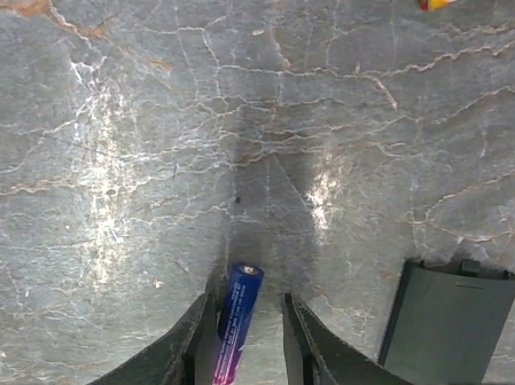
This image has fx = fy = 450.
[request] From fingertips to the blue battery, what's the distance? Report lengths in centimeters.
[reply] About 0.6 cm straight-line.
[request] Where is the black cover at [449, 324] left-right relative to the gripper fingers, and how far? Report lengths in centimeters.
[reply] Best guess: 6.8 cm to the right.
